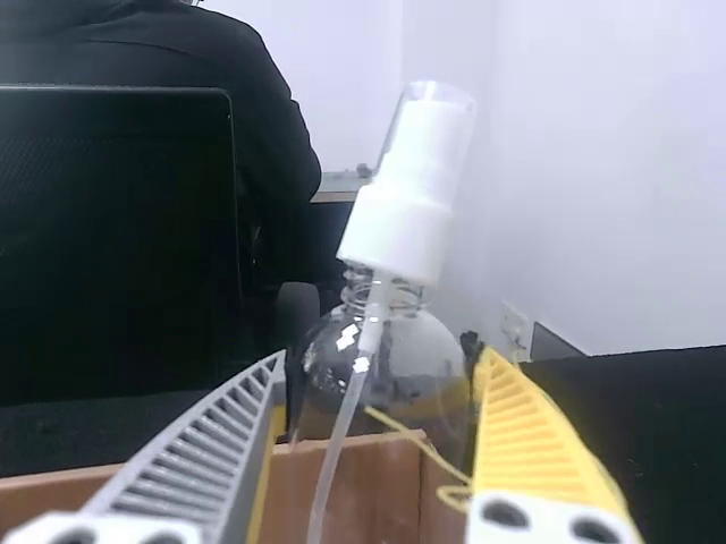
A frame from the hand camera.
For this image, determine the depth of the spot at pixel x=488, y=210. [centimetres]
approximately 148 centimetres
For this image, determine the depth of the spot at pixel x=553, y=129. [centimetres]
approximately 116 centimetres
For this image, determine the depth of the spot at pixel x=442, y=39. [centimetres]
approximately 141 centimetres
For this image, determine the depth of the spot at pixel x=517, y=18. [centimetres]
approximately 125 centimetres
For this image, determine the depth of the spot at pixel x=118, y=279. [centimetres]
approximately 46 centimetres
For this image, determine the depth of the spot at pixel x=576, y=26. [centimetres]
approximately 105 centimetres
